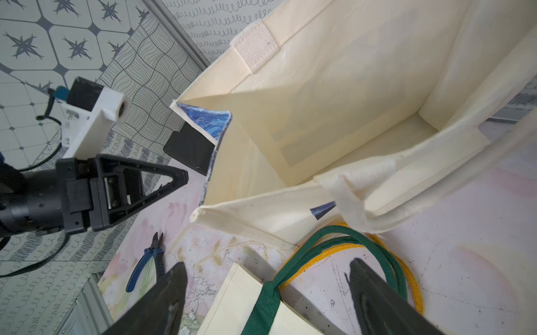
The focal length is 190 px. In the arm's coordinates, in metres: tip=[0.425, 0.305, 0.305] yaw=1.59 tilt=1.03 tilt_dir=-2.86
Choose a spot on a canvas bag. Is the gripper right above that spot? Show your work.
Canvas bag: pixel (358, 90)
Going straight down, the gripper lands at: (332, 276)
Offset right in the image ≈ 0.090 m
Offset up in the image ≈ 0.219 m
Image right, in the arm's axes = (cos(yaw), sin(yaw)) = (cos(1.59), sin(1.59)) = (-0.019, 1.000)
Image up, in the arm's axes = (-sin(yaw), cos(yaw)) = (-1.000, -0.019)
Move = offset right × image right + offset up × image up = 0.090 × (-0.019, 1.000) + 0.219 × (-1.000, -0.019) = (-0.221, 0.086) m
New position = tip + move = (0.425, 0.305) + (-0.221, 0.086) = (0.204, 0.391) m
Length of the move = √((-0.221)² + 0.086²) = 0.237 m
Lined up (within 0.02 m)? 0.237 ≥ 0.02, so no
